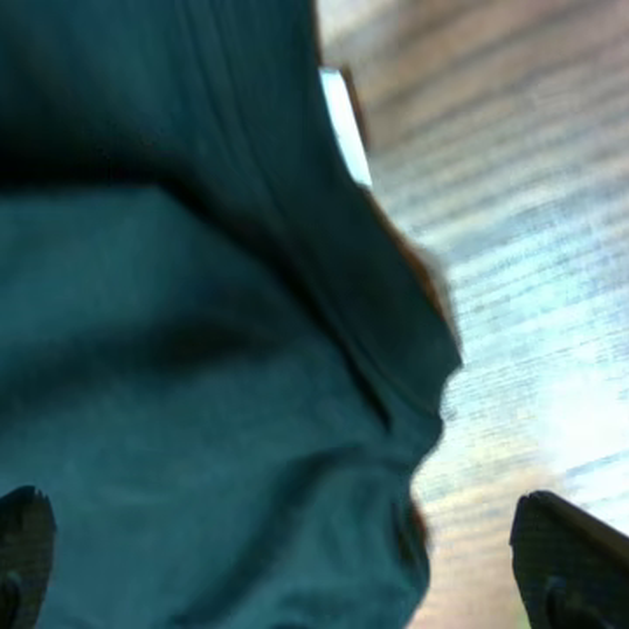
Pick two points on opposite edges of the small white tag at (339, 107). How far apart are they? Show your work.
Physical size ≈ 2.7 cm
Edges: (328, 67), (362, 183)
Size in pixels = √((362 − 328)² + (183 − 67)²) = 121 px
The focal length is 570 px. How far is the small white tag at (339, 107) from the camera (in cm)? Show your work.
Distance from the camera = focal length × physical size ÷ size in pixels = 570 × 2.7 ÷ 121 = 12.7 cm
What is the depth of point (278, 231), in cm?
14.7
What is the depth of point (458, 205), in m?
0.137
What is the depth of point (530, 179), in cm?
13.0
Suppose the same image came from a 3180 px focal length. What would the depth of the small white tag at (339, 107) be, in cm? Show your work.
Distance from the camera = focal length × physical size ÷ size in pixels = 3180 × 2.7 ÷ 121 = 71.0 cm
